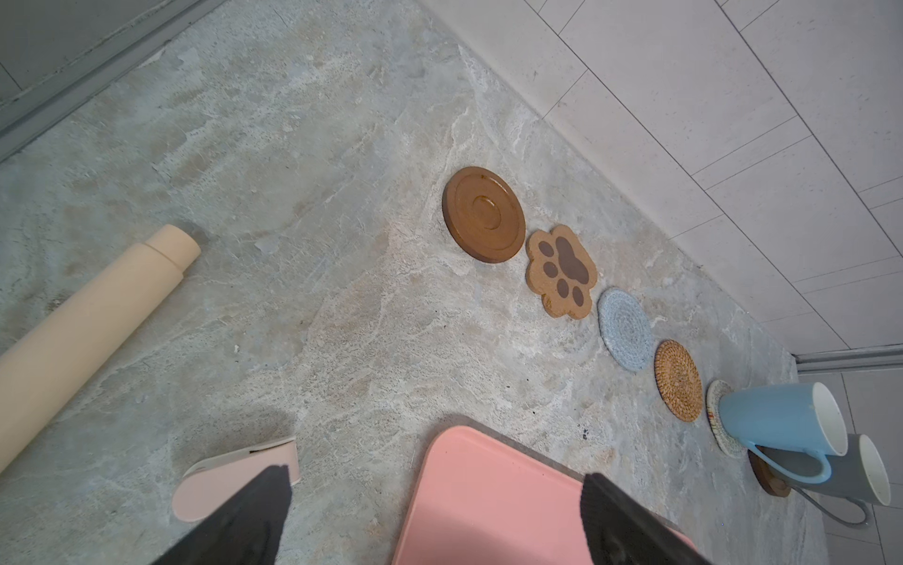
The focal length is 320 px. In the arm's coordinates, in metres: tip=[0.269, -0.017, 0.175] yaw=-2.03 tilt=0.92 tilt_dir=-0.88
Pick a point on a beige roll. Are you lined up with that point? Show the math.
Beige roll: at (73, 351)
Spot straight below the gripper: (334, 440)
Error right in the image ≈ -0.146 m
Error up in the image ≈ 0.046 m
Image right, in the arm's axes = (cos(yaw), sin(yaw)) = (cos(-2.03), sin(-2.03)) = (-0.443, -0.896)
Image up, in the arm's axes = (-sin(yaw), cos(yaw)) = (0.896, -0.443)
Move = error right * image right + error up * image up = -0.146 * (-0.443, -0.896) + 0.046 * (0.896, -0.443) = (0.106, 0.110) m
Target = tip + move = (0.269, -0.017) + (0.106, 0.110) = (0.375, 0.093) m
Length of the move = sqrt(0.106^2 + 0.110^2) = 0.153 m
Lined up (within 0.02 m)? 0.153 >= 0.02, so no
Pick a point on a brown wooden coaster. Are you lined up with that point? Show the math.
Brown wooden coaster: at (481, 206)
Spot straight below the gripper: (334, 440)
Error right in the image ≈ 0.138 m
Error up in the image ≈ 0.227 m
Image right, in the arm's axes = (cos(yaw), sin(yaw)) = (cos(-2.03), sin(-2.03)) = (-0.443, -0.896)
Image up, in the arm's axes = (-sin(yaw), cos(yaw)) = (0.896, -0.443)
Move = error right * image right + error up * image up = 0.138 * (-0.443, -0.896) + 0.227 * (0.896, -0.443) = (0.142, -0.224) m
Target = tip + move = (0.269, -0.017) + (0.142, -0.224) = (0.411, -0.241) m
Length of the move = sqrt(0.142^2 + (-0.224)^2) = 0.265 m
Lined up (within 0.02 m)? 0.265 >= 0.02, so no
